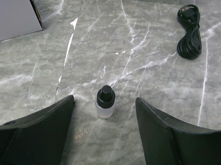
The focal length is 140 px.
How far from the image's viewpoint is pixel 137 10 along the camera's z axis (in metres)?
0.246

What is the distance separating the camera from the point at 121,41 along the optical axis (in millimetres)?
205

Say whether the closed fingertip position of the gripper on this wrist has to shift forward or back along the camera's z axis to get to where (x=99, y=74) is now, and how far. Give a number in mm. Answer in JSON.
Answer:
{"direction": "forward", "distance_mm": 25}

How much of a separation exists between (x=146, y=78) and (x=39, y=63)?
14.2cm

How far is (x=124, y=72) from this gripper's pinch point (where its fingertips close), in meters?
0.050

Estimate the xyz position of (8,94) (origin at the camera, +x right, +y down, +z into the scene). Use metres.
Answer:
(-0.116, 0.013, 0.152)

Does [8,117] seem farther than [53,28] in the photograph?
No

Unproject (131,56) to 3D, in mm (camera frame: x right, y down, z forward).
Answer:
(30, -38, 192)

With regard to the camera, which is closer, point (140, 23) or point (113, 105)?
point (113, 105)

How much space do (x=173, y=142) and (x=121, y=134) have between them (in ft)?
0.284

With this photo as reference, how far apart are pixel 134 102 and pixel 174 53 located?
0.342 ft

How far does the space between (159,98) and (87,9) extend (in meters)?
0.195

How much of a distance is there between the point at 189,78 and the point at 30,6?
229 mm

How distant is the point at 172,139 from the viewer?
0.201ft

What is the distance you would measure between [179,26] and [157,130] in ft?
0.717

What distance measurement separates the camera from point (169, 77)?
180mm

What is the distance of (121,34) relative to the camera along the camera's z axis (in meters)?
0.212

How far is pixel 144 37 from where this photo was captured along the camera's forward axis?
0.213 meters

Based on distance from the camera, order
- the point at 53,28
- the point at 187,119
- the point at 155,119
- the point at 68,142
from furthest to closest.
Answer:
the point at 53,28
the point at 187,119
the point at 68,142
the point at 155,119

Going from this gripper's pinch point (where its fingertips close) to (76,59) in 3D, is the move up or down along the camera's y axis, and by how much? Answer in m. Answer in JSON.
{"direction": "up", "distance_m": 0.050}

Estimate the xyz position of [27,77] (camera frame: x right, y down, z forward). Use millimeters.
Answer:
(-101, -7, 164)

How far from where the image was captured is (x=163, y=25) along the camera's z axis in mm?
231

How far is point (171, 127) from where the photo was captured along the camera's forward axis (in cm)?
6.9

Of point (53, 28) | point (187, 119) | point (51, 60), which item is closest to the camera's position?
point (187, 119)

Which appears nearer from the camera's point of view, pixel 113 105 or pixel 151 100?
pixel 113 105

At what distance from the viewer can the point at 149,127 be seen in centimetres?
9.6

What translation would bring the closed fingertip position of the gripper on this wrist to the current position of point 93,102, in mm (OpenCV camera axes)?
(-13, 4, 6)
